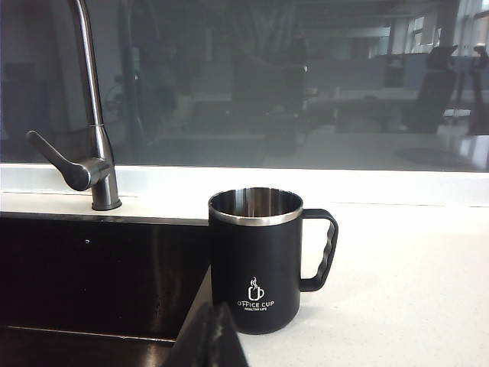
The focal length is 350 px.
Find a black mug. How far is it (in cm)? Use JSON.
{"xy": [255, 222], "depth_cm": 26.7}
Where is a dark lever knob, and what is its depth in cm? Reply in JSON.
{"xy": [82, 175], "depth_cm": 52.3}
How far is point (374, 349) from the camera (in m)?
0.283
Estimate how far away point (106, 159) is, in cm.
58.1
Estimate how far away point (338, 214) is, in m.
0.563
